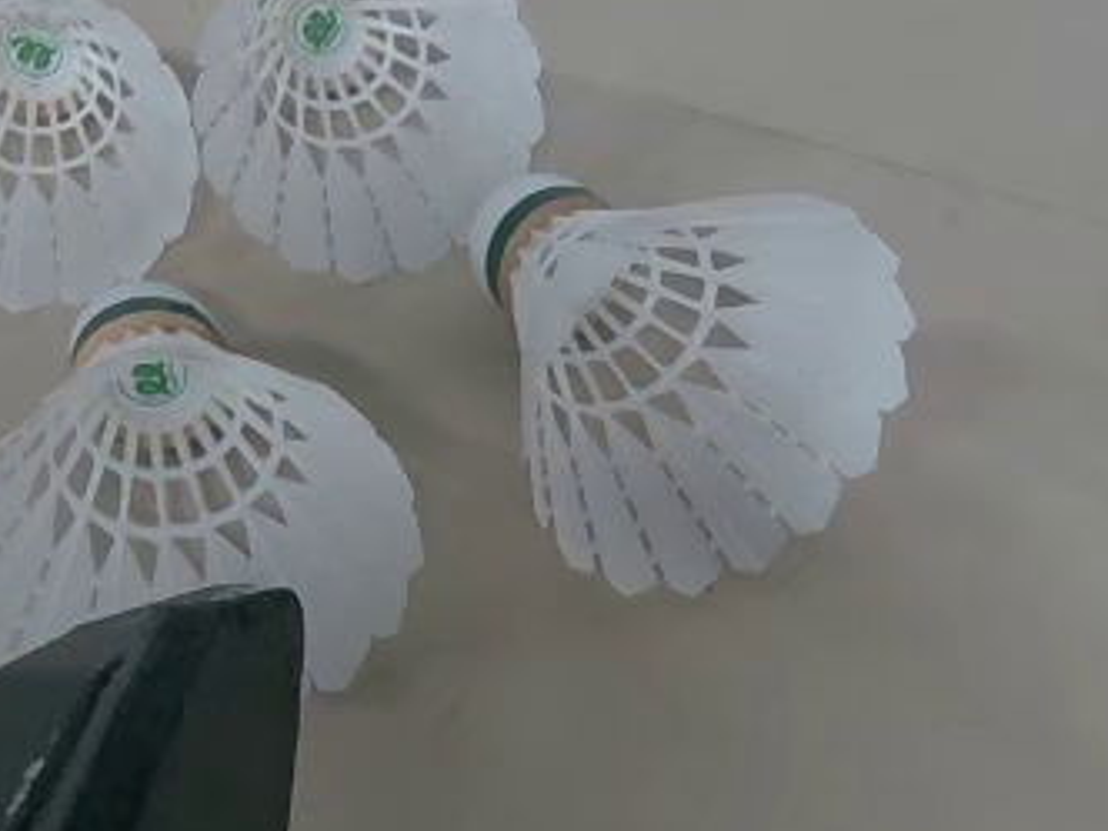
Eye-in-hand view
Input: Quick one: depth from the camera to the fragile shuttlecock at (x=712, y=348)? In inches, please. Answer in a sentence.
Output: The depth of the fragile shuttlecock at (x=712, y=348) is 7.7 inches.
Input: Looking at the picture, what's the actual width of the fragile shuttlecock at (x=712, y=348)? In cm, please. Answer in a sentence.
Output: The fragile shuttlecock at (x=712, y=348) measures 5.6 centimetres across.
